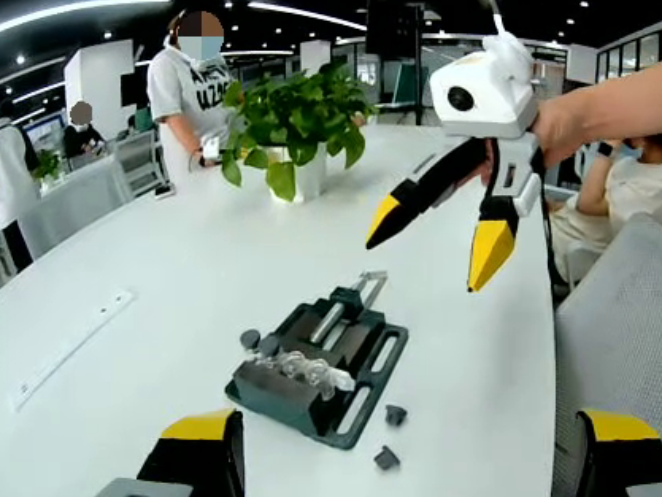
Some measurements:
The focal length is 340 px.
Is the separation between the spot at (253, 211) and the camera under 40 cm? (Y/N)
N
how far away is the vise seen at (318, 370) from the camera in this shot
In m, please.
0.251
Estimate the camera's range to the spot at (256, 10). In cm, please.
420.5
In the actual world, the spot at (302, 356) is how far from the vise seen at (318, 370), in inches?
0.8
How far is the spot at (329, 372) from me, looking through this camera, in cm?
25.1
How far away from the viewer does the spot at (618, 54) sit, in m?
3.359
